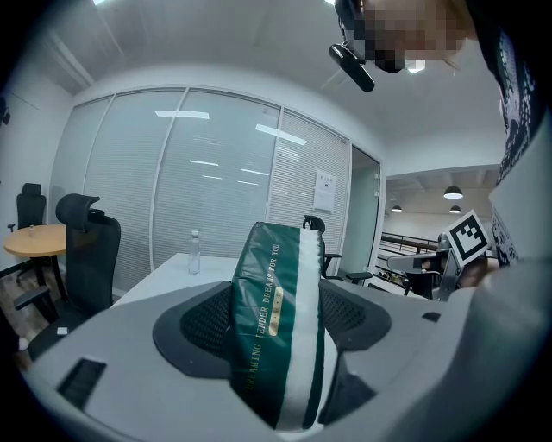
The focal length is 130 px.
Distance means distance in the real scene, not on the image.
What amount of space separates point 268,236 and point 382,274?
3087 millimetres

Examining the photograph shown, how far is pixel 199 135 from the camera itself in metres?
1.016

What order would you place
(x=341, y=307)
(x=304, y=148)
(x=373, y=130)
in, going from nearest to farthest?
(x=341, y=307) < (x=304, y=148) < (x=373, y=130)

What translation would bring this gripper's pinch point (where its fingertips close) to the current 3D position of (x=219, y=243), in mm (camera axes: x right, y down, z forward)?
(-519, 171, 1042)

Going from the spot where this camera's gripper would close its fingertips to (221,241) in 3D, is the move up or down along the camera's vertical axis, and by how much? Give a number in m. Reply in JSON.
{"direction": "down", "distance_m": 0.146}

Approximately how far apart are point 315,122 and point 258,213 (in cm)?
137.9

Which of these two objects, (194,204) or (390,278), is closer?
(194,204)

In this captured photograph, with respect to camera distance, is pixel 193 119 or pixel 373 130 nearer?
pixel 193 119

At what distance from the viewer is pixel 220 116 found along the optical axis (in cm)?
105.9

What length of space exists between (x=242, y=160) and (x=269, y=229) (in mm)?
1246

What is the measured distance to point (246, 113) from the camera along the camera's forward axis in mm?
1136

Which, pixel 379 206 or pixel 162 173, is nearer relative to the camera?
pixel 162 173

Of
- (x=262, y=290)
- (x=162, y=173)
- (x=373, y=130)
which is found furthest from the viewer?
(x=373, y=130)

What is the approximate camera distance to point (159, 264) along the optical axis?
0.973 m

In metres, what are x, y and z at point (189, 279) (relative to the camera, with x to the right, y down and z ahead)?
(-0.417, 0.292, 0.540)

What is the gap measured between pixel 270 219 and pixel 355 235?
1835 mm

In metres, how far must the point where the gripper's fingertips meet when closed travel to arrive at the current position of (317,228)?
1.021

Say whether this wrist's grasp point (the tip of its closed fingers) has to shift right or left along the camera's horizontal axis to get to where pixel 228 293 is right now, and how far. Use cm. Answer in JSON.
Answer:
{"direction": "left", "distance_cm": 3.9}

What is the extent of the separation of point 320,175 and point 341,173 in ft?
1.301

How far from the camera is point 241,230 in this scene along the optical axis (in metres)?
1.209

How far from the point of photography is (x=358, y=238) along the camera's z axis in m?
2.170

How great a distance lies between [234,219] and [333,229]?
1205 mm

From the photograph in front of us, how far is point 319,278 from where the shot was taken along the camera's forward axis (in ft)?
0.297

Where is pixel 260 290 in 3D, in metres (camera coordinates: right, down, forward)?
(-0.009, 0.048, 0.082)

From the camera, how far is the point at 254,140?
1187mm

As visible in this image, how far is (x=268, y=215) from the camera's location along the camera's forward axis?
1.276 meters

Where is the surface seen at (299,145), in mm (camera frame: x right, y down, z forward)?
(290, -850, 1353)
